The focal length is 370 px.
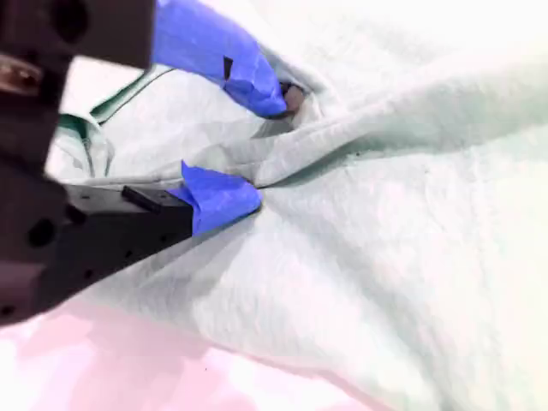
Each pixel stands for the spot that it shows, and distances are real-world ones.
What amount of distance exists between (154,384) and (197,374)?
0.057ft

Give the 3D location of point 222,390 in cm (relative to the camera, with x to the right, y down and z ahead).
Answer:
(-2.4, 7.0, 12.5)

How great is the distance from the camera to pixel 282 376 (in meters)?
0.12

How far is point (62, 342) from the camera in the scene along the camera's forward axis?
154 millimetres

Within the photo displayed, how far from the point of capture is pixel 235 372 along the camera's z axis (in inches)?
4.93

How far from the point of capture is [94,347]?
14.8 centimetres

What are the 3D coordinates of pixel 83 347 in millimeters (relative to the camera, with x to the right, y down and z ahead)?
(-83, 65, 150)

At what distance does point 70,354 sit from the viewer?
0.492 feet

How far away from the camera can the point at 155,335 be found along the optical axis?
0.453 feet

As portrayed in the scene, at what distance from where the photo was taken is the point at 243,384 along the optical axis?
123 mm

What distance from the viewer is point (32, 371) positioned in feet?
0.50

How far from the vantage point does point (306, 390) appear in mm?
114

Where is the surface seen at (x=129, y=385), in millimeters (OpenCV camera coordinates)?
(-59, 75, 137)
